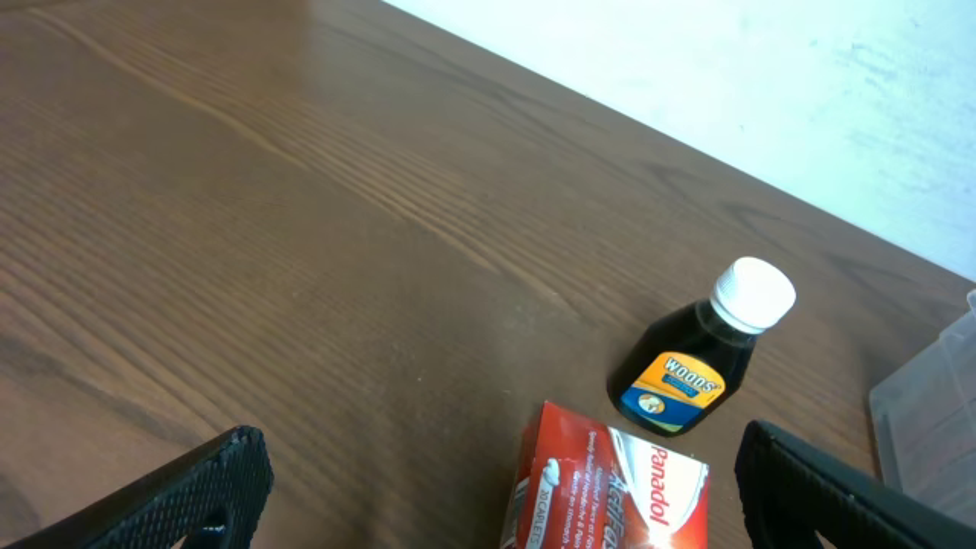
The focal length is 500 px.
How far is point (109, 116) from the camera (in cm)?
34.6
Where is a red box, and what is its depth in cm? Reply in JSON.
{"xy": [607, 493], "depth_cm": 21.3}
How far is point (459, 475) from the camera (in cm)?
23.7
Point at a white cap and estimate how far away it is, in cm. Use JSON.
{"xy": [754, 295], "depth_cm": 21.3}
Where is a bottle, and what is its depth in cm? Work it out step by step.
Position in the image: (679, 374)
Edge pixels: (675, 312), (738, 385)
Apparent size = √((738 − 675)² + (385 − 312)²) = 96 px
Physical size ≈ 4.6 cm
Depth = focal length × physical size ÷ apparent size = 500 × 4.6 ÷ 96 = 24.0 cm
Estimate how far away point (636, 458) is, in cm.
22.9
